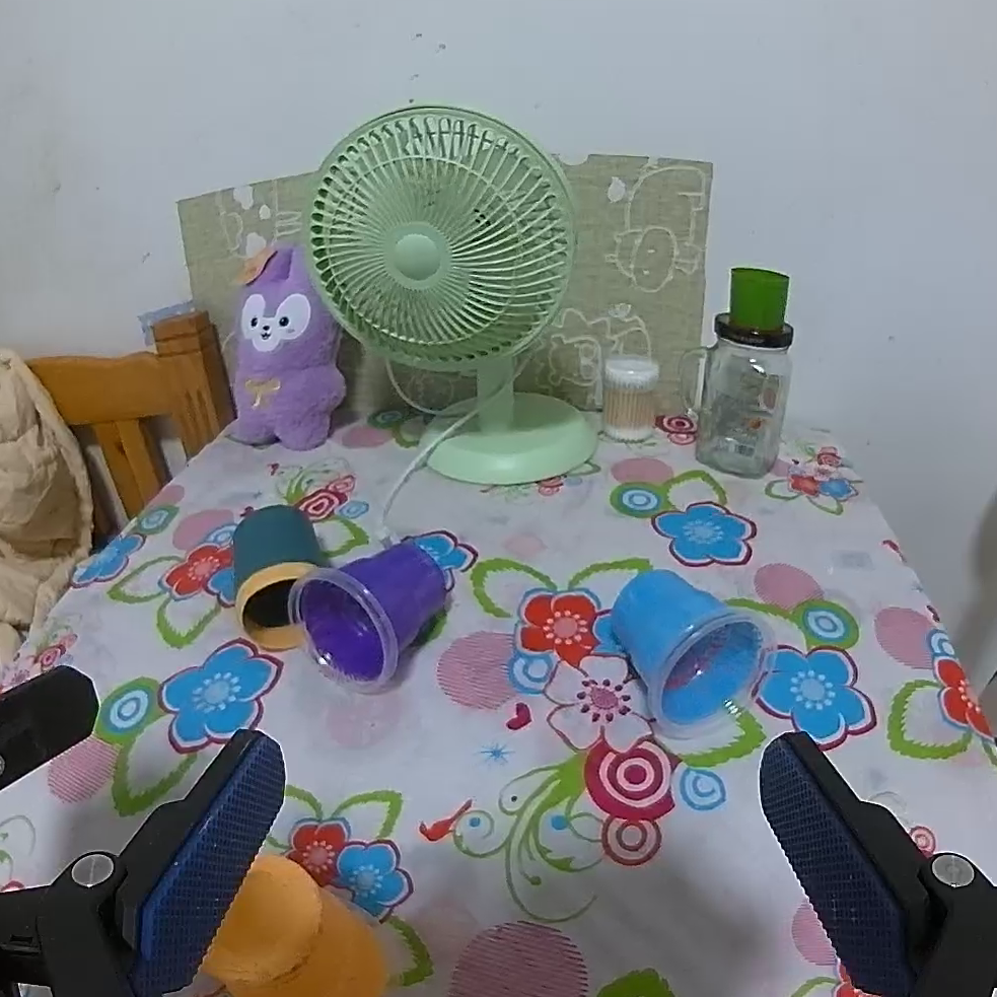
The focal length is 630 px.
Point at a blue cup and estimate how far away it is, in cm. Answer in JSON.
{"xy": [703, 669], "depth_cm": 35.7}
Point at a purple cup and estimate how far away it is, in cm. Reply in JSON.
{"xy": [399, 591], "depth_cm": 35.6}
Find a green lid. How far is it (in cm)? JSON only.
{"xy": [759, 294], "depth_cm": 46.7}
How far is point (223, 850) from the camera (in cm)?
8.2
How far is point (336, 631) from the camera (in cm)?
38.6
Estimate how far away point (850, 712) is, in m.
0.332
